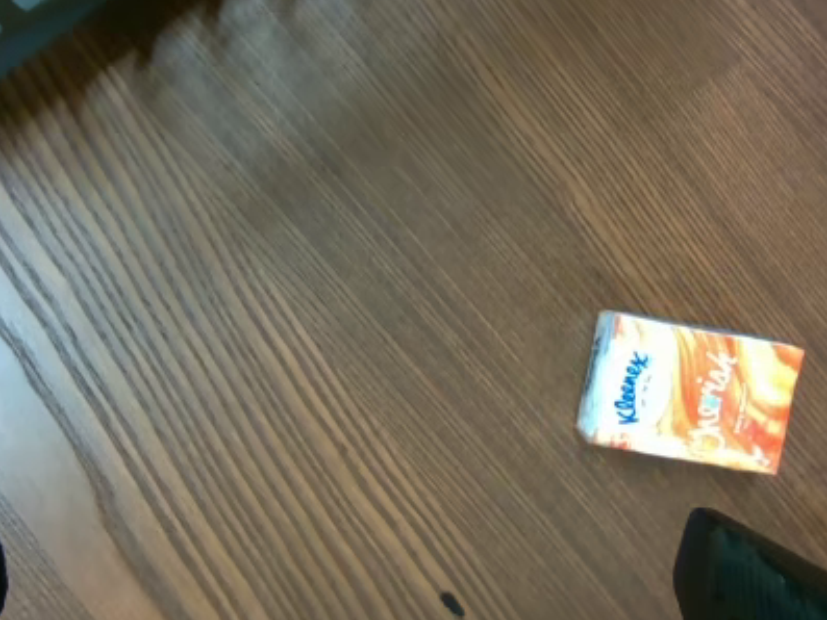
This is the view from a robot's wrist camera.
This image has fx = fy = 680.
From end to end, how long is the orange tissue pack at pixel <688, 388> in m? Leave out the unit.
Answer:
0.074
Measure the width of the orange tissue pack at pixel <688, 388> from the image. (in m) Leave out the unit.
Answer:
0.050
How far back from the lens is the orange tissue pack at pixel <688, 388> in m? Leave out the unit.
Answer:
0.256
